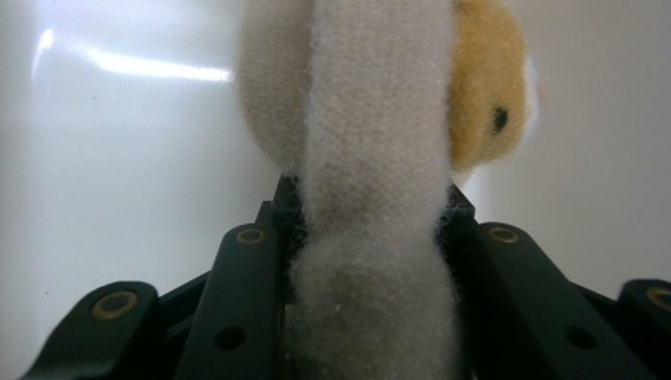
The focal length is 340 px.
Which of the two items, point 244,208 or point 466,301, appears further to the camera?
point 244,208

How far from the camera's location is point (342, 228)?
0.072 m

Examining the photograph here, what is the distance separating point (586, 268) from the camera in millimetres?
187

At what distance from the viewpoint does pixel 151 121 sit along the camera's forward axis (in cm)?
12.7

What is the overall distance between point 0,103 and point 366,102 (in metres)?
0.125

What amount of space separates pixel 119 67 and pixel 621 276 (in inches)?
10.63

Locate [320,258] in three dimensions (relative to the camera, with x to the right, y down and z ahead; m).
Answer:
(-0.003, 0.014, 0.070)

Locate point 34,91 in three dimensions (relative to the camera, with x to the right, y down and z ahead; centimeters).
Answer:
(-10.4, -3.4, 11.7)

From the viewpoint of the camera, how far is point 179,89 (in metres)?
0.131

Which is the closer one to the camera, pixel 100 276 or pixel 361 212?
pixel 361 212

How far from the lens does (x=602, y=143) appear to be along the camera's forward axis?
0.653 ft

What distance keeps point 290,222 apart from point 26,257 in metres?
0.099

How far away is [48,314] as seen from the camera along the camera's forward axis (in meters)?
0.116

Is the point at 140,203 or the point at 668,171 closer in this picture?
the point at 140,203

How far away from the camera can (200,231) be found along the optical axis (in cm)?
13.1

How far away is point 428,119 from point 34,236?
5.19 inches

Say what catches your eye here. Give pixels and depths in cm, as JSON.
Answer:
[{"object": "plush toy", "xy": [372, 208], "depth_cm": 7.1}]

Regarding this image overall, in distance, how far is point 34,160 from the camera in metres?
0.116
